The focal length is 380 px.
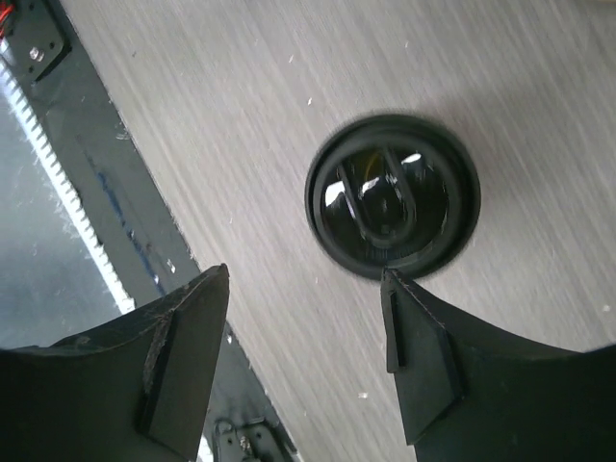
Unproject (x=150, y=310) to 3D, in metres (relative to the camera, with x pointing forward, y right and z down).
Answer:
(0.096, -0.041, 0.020)

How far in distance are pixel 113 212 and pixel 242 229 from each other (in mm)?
153

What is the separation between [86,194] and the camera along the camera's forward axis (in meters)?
0.395

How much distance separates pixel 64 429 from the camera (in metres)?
0.056

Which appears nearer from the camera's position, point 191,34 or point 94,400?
point 94,400

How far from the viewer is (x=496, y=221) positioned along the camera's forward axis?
25.9 centimetres

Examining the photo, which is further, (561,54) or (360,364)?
(360,364)

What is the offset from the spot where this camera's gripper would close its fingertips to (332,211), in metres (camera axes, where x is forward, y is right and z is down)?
(0.041, 0.014, -0.028)

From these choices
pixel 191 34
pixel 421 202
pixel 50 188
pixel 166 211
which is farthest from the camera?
pixel 50 188

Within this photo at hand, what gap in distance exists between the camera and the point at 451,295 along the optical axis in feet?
0.924

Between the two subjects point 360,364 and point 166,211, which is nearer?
point 360,364

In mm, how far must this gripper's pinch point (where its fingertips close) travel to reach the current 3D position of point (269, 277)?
193

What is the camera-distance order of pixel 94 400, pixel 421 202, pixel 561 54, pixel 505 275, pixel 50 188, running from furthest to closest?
1. pixel 50 188
2. pixel 505 275
3. pixel 561 54
4. pixel 421 202
5. pixel 94 400

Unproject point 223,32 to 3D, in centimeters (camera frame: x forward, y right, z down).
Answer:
(29.9, -6.9, -15.9)

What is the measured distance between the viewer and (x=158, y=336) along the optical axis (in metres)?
0.082

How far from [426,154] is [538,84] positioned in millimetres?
123

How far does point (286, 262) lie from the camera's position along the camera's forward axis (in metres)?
0.327

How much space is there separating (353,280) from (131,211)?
235mm

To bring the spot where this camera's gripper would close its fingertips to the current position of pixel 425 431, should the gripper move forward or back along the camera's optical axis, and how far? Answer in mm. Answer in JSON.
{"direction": "back", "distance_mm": 58}

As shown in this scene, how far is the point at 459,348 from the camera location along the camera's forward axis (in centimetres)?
7.2

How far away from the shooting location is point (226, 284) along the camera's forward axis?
0.148m

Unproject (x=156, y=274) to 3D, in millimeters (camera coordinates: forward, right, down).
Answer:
(387, -158, 46)

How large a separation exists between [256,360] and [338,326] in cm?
9.7

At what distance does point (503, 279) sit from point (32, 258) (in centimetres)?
51.1

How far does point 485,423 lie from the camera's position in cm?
6.3

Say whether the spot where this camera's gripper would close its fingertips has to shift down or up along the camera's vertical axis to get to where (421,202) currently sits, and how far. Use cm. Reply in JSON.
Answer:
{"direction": "up", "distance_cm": 3.1}

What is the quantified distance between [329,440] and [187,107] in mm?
333
